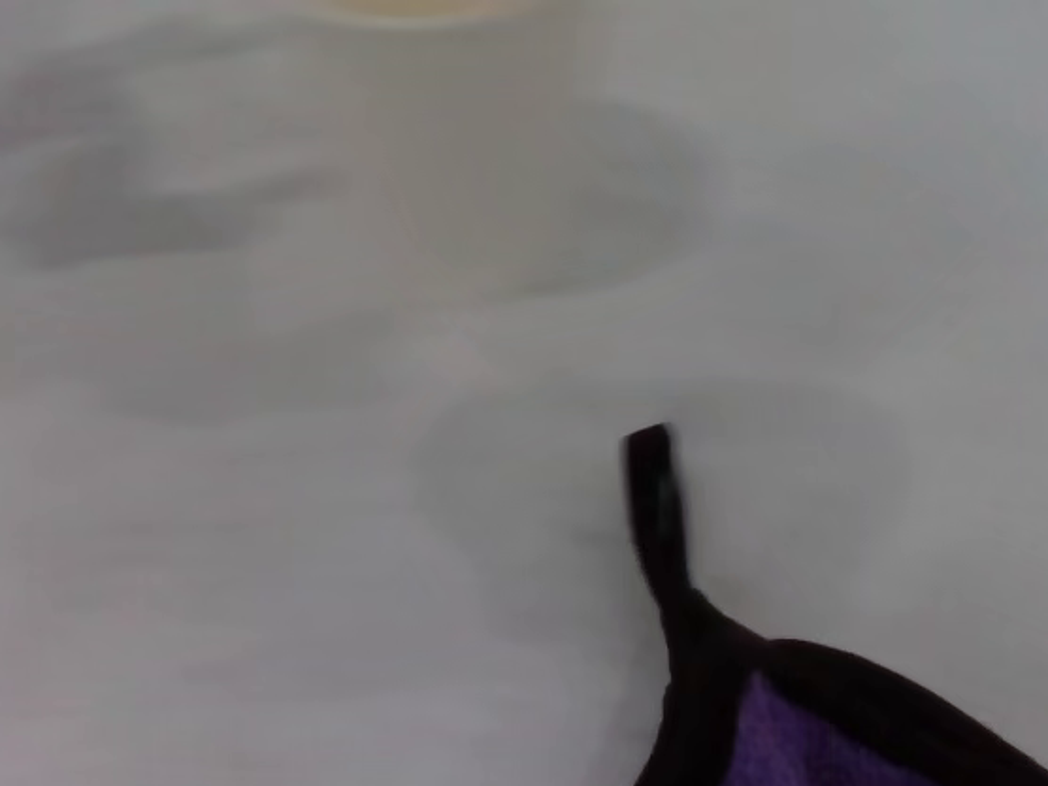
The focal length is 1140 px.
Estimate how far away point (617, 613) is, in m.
0.225
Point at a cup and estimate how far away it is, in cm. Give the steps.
Pixel: (449, 98)
Endpoints: (338, 150), (575, 150)
Span in pixels = 575 − 338 = 237 px
Actual span ≈ 6.4 cm
Depth = focal length × actual span / span in pixels = 1140 × 6.4 / 237 = 30.8 cm
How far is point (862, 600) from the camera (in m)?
0.224
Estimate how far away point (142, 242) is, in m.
0.290
